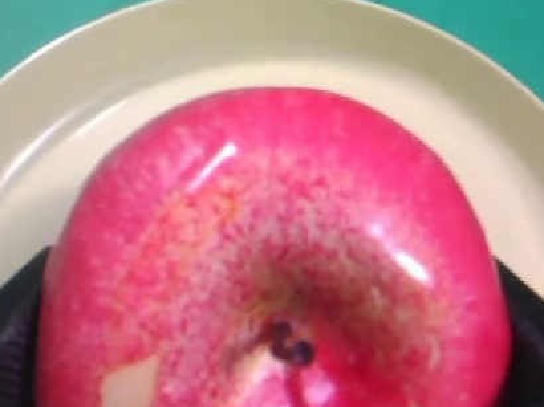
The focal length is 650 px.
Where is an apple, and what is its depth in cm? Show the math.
Pixel: (272, 273)
Opposite edges: (48, 265), (494, 265)
Size in pixels = 494 - 48 = 446 px
Real size: about 6.1 cm
Distance from the camera = focal length * real size / size in pixels = 650 * 6.1 / 446 = 8.9 cm
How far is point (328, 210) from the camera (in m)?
0.083
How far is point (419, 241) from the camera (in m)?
0.084
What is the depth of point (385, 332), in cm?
8.1
